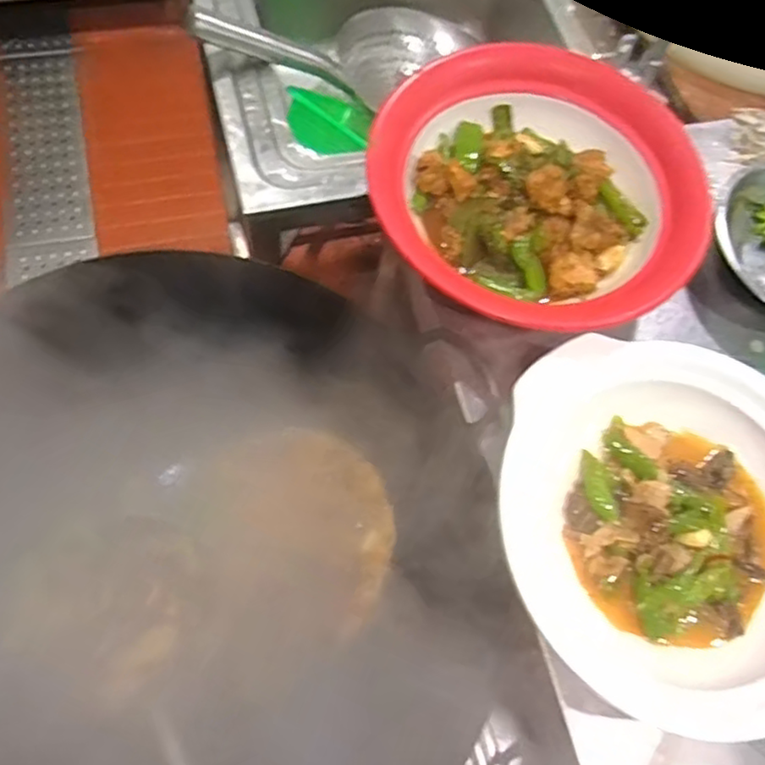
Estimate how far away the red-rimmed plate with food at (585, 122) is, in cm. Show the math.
Endpoints: (366, 186), (709, 186)
True size ≈ 31.5 cm
Size in the image = 709 - 366 = 343 px
Focal length ≈ 660 px
Distance = focal length × true size / size in the image = 660 × 31.5 / 343 = 60.6 cm
